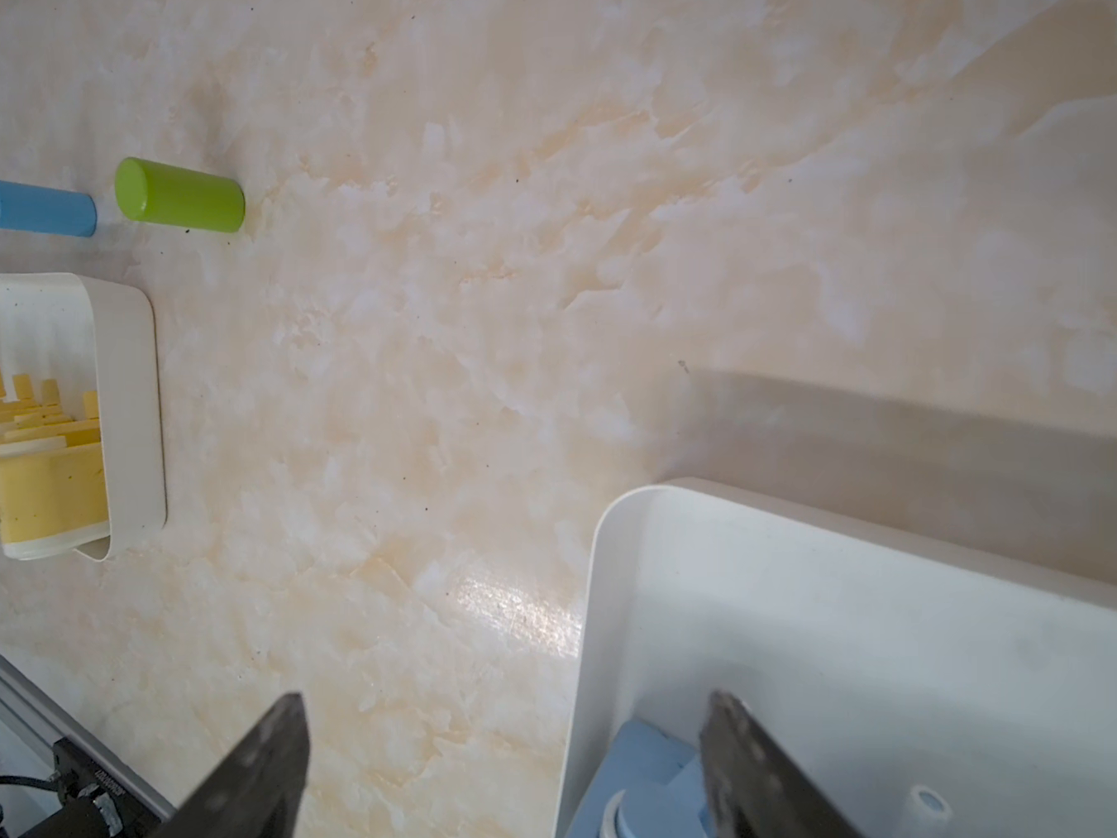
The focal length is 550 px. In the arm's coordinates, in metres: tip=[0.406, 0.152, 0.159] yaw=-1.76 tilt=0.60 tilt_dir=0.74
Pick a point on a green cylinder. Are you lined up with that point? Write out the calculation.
Green cylinder: at (166, 194)
Where the gripper would land if it went straight down: (681, 516)
Error right in the image ≈ -0.259 m
Error up in the image ≈ 0.136 m
Image right, in the arm's axes = (cos(yaw), sin(yaw)) = (cos(-1.76), sin(-1.76)) = (-0.188, -0.982)
Image up, in the arm's axes = (-sin(yaw), cos(yaw)) = (0.982, -0.188)
Move = error right × image right + error up × image up = -0.259 × (-0.188, -0.982) + 0.136 × (0.982, -0.188) = (0.182, 0.229) m
New position = tip + move = (0.406, 0.152) + (0.182, 0.229) = (0.588, 0.381) m
Length of the move = √(0.182² + 0.229²) = 0.293 m
Lined up (within 0.02 m)? 0.293 ≥ 0.02, so no
